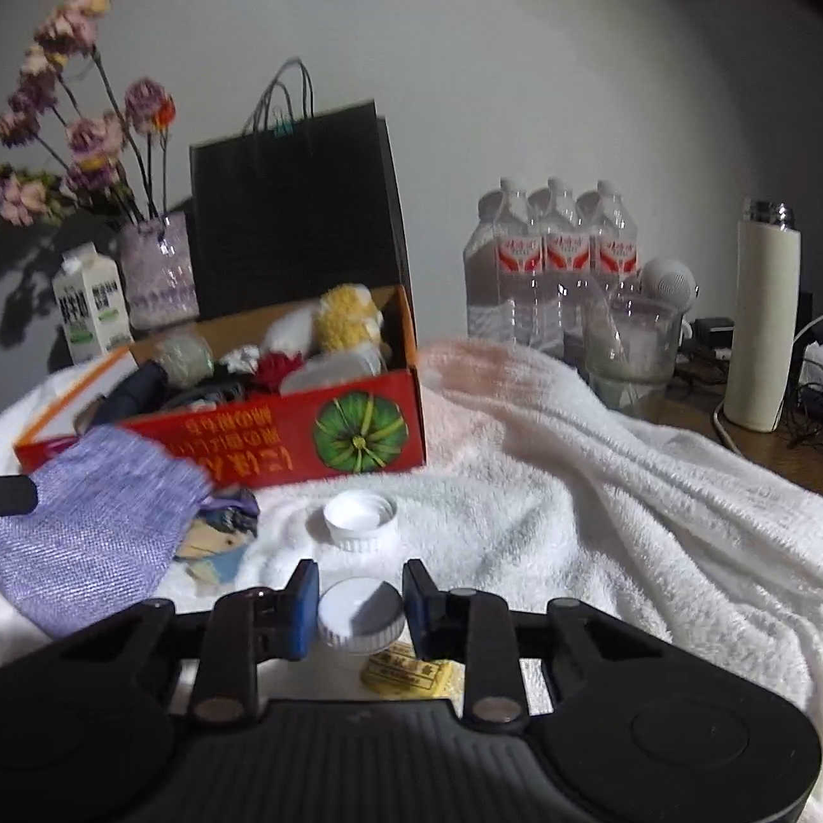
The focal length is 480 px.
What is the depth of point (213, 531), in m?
0.237
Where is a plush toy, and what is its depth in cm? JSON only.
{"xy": [346, 323], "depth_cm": 37.7}
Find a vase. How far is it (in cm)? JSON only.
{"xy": [152, 248], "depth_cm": 52.2}
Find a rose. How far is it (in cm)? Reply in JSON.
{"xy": [95, 139], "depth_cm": 38.1}
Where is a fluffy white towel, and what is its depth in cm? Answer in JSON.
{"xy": [541, 495], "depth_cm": 24.8}
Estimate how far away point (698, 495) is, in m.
0.181
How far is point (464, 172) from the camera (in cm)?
50.9
